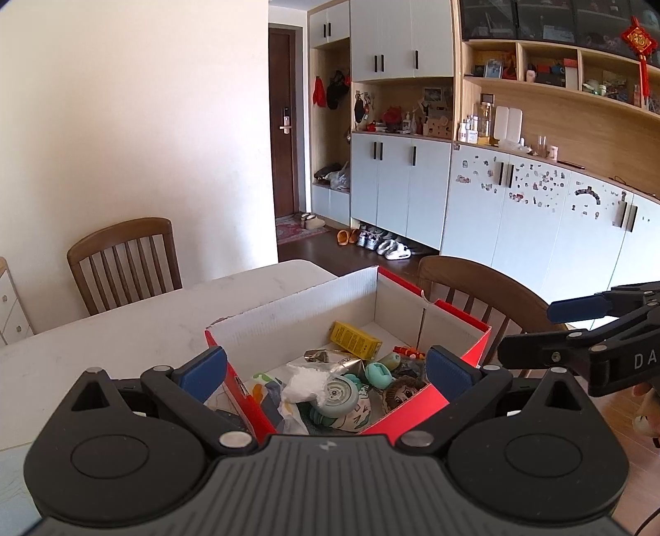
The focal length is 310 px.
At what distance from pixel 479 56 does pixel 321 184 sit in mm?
1989

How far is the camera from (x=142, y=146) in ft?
3.226

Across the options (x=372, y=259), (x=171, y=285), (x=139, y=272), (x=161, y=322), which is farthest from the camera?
(x=372, y=259)

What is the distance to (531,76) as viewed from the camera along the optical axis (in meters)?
1.330

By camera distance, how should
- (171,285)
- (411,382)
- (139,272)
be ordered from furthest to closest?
(171,285)
(139,272)
(411,382)

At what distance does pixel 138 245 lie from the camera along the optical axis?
41.68 inches

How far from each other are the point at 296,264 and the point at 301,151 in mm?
2652

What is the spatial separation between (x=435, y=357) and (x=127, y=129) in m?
1.275

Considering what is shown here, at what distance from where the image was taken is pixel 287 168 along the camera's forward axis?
10.442 feet

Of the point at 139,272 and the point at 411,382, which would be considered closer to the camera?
the point at 411,382

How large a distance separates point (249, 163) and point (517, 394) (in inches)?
54.85

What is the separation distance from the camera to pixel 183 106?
102.2 cm

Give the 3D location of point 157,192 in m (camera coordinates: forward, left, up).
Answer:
(1.091, 0.699, 0.308)

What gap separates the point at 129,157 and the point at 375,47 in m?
2.024

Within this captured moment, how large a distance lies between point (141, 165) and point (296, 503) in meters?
1.296

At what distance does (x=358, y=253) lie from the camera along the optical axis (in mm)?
2635

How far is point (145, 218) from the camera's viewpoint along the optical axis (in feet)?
3.390

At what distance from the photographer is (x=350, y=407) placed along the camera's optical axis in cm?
30.3

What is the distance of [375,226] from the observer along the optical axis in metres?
2.670

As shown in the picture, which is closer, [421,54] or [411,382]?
[411,382]

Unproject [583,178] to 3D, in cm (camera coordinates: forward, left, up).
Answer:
(120.8, -137.8, 49.7)

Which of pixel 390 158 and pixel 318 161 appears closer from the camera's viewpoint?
pixel 390 158

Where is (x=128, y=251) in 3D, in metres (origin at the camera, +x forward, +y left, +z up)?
(1.041, 0.799, 0.070)
